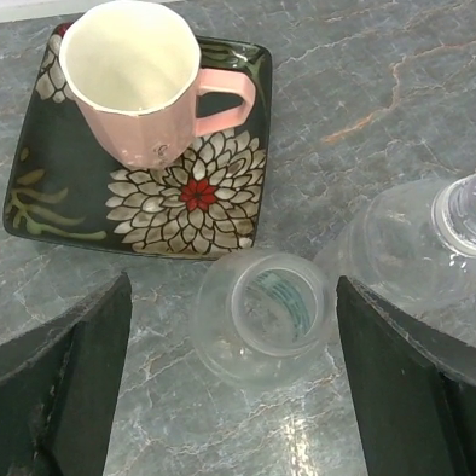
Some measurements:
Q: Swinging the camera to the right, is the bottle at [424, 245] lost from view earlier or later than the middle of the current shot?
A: Later
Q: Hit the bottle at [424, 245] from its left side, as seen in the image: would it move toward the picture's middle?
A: No
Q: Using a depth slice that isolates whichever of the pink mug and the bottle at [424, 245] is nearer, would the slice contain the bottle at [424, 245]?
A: Yes
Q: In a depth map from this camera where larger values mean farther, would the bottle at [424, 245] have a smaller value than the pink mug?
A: Yes
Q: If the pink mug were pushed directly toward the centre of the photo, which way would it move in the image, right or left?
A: Right
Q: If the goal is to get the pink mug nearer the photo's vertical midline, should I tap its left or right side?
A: Left
